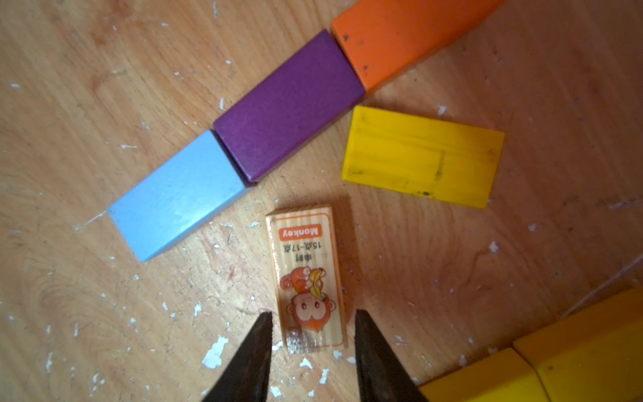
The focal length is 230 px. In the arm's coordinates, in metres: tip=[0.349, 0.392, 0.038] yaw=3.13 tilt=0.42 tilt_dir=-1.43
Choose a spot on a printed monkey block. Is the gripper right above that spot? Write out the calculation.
Printed monkey block: at (305, 279)
Where the gripper would land: (317, 319)
Gap right in the image ≈ -0.005 m
Gap up in the image ≈ 0.017 m
Image right, in the arm's axes = (cos(yaw), sin(yaw)) = (cos(3.13), sin(3.13)) = (-1.000, 0.012)
Image up, in the arm's axes = (-sin(yaw), cos(yaw)) = (-0.012, -1.000)
Move = gap right × image right + gap up × image up = -0.005 × (-1.000, 0.012) + 0.017 × (-0.012, -1.000) = (0.005, -0.017) m
New position = tip + move = (0.349, 0.392) + (0.005, -0.017) = (0.354, 0.375) m
Distance to move = √(0.005² + (-0.017)²) = 0.018 m
Lined up (within 0.02 m)? 0.018 < 0.02, so yes
